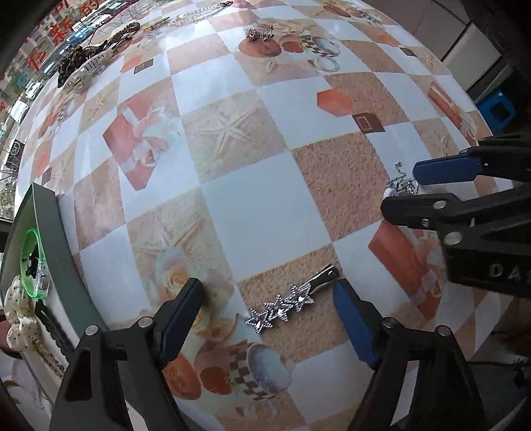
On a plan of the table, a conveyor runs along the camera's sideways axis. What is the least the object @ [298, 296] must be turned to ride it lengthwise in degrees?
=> 32 deg
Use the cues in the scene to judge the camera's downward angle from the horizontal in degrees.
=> 79 deg
